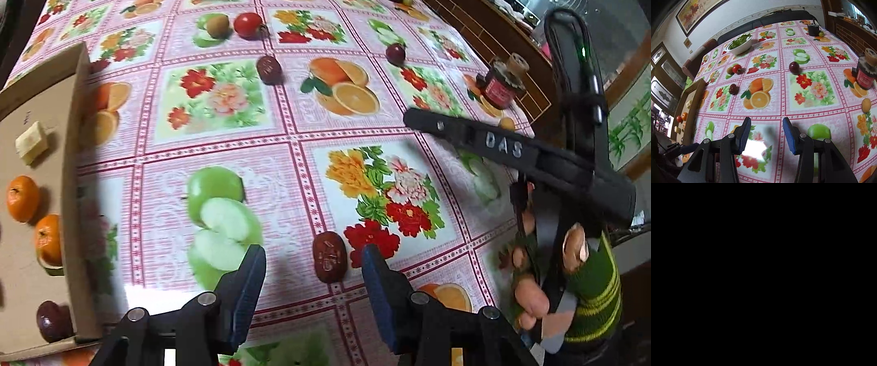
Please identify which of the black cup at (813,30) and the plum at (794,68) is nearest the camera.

The plum

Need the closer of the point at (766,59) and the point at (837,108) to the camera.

The point at (837,108)

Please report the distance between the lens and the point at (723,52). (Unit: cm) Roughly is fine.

About 45 cm

